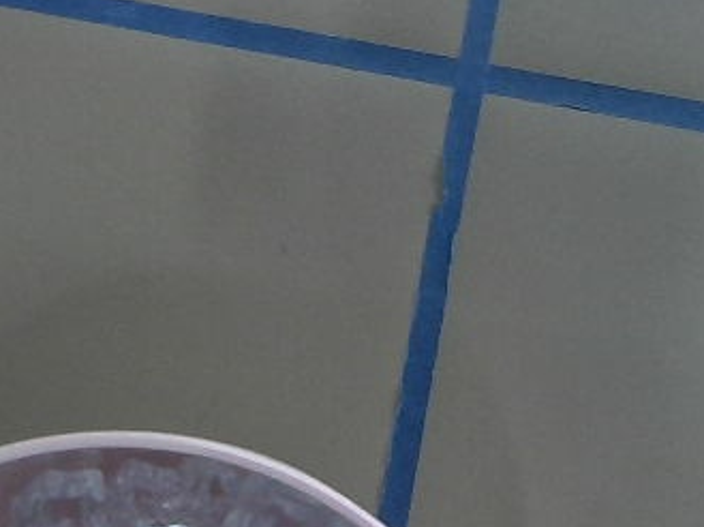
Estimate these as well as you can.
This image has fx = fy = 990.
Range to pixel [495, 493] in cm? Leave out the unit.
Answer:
33.2
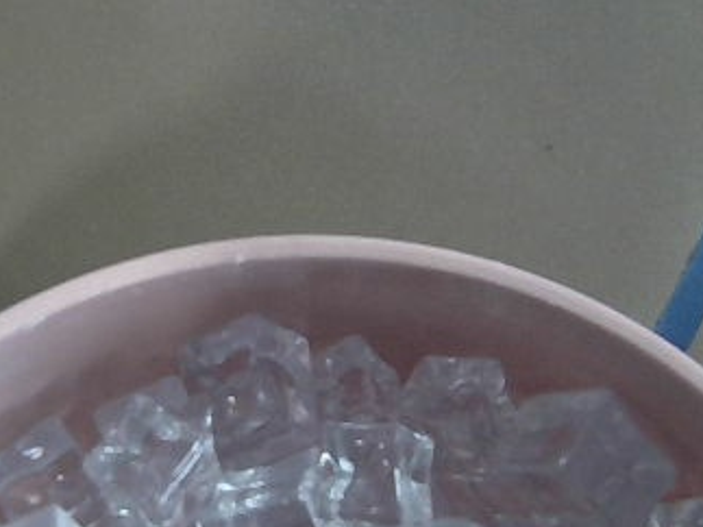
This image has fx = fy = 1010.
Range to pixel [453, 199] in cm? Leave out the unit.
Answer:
25.9
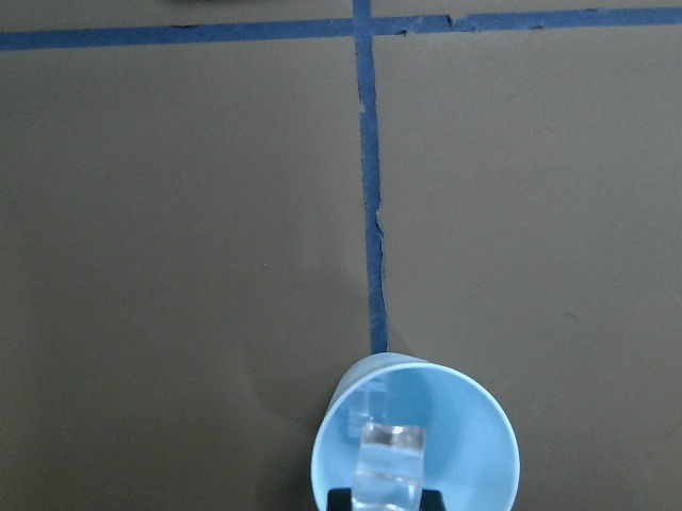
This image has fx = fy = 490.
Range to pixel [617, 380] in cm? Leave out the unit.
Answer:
26.8
